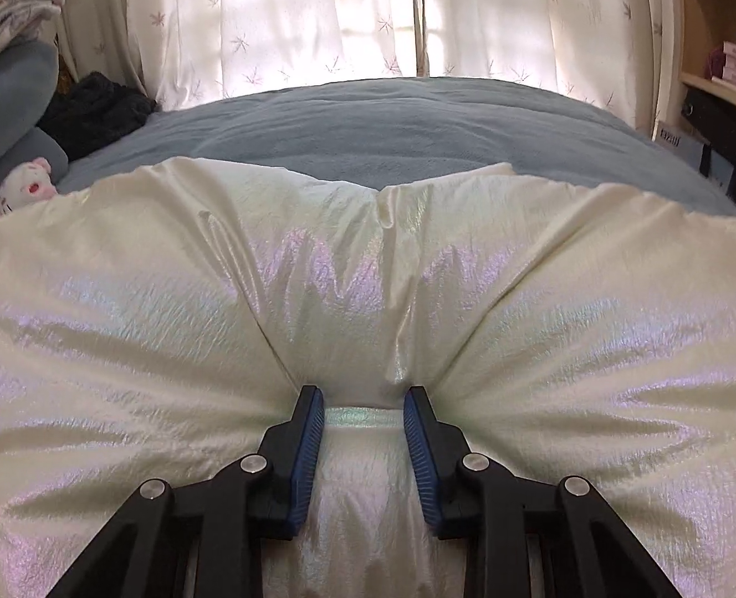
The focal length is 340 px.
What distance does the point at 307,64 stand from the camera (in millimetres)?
1257

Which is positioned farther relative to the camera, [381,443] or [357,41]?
[357,41]

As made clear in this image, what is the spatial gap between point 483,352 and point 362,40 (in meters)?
1.557

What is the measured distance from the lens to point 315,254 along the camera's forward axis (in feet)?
0.476

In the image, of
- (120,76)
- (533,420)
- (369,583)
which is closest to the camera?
(369,583)

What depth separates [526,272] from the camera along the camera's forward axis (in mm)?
135

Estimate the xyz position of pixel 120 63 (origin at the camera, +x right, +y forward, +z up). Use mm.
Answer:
(-1292, 1129, 1274)

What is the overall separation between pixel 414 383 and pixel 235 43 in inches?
67.85

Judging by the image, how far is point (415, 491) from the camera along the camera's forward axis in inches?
3.59

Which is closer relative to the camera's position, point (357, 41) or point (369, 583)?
point (369, 583)

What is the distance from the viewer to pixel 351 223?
15.3 centimetres

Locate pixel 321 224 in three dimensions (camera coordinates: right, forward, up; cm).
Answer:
(-2.1, 15.3, 3.4)

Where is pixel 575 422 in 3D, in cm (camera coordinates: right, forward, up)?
(7.2, 9.8, -4.2)

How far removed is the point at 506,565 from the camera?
44 millimetres

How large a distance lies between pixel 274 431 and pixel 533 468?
0.271ft

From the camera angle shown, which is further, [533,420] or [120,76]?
[120,76]

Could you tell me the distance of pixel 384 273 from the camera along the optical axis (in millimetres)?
142

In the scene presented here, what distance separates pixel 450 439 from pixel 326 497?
42 millimetres

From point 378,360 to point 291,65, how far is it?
63.09 inches

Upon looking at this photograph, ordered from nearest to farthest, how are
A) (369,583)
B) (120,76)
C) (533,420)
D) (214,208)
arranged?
(369,583), (533,420), (214,208), (120,76)

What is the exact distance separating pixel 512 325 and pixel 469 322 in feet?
0.056

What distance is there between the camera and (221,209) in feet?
0.507

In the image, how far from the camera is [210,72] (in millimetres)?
1277
